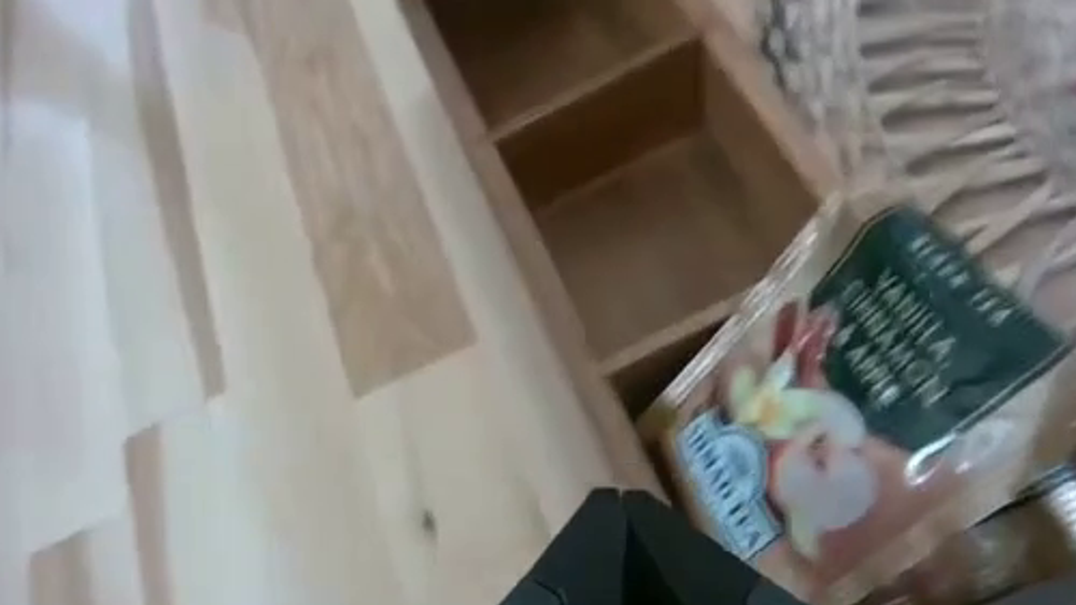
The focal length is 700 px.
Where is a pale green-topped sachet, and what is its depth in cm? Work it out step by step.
Location: (874, 399)
Opposite edges: (739, 306), (980, 518)
Size in the image = √((980 − 739)² + (518 − 306)²) = 321 px
Physical size ≈ 6.1 cm
Depth = focal length × physical size ÷ size in the image = 700 × 6.1 ÷ 321 = 13.3 cm
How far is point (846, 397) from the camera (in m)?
0.13
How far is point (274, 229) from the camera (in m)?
0.26
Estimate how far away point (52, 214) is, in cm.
29.7
